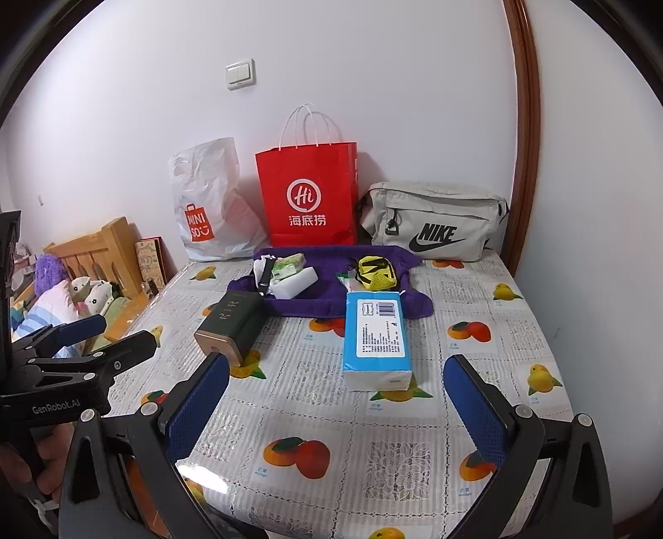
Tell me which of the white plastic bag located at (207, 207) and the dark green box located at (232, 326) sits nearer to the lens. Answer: The dark green box is nearer the lens.
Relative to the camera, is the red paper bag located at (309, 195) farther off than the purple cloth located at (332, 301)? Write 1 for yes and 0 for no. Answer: 1
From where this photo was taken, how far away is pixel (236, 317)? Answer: I'd estimate 38.5 centimeters.
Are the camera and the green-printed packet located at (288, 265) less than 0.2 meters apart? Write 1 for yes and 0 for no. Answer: 0
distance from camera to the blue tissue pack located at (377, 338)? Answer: About 34.0 centimeters from the camera.
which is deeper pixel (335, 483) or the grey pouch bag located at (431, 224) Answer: The grey pouch bag located at (431, 224) sits farther back.
